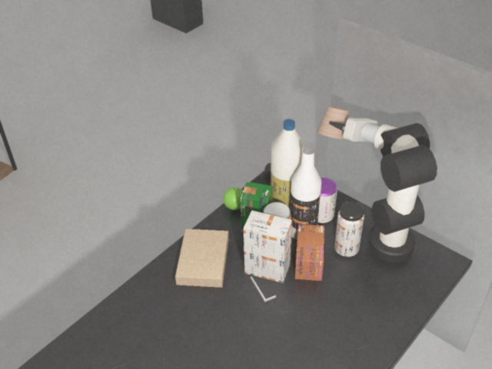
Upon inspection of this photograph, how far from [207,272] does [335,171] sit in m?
0.838

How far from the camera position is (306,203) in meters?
1.598

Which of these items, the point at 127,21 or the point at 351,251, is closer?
the point at 351,251

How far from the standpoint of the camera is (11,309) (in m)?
2.496

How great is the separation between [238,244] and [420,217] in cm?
47.7

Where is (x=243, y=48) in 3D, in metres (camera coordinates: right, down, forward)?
(-0.017, -0.848, 3.934)

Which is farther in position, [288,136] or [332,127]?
[332,127]

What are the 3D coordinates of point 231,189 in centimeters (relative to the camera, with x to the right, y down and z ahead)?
(-4.2, 1.4, 176.4)

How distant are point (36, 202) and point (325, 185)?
1730mm

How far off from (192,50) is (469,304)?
2428 mm

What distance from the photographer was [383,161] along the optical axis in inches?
58.62

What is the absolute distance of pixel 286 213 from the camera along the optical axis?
1.571 metres

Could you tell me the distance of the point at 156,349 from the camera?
1.456m

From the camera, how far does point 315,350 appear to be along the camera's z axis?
1.447m

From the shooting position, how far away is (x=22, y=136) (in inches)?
130.56

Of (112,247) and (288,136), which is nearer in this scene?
(288,136)

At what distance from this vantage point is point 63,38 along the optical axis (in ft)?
13.356
